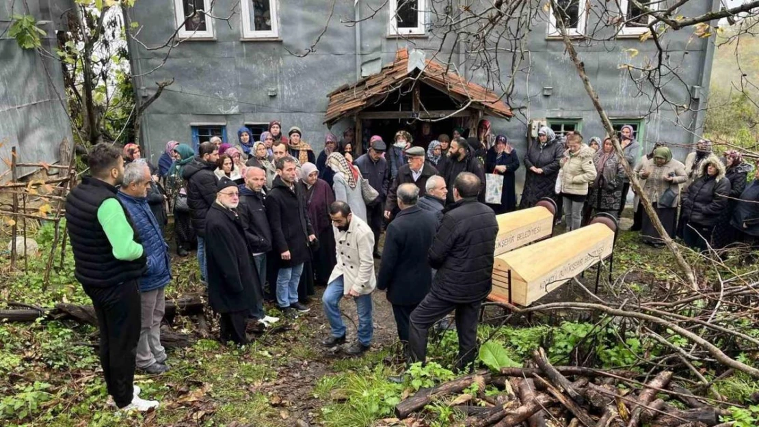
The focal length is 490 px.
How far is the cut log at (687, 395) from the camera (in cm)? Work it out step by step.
Edges: (669, 384), (701, 407)
Physical size ≈ 27.6 cm
Apparent size = √((701 - 669)² + (407 - 384)²) = 39 px
Depth = focal length · physical size / apparent size = 490 · 27.6 / 39 = 346.8 cm
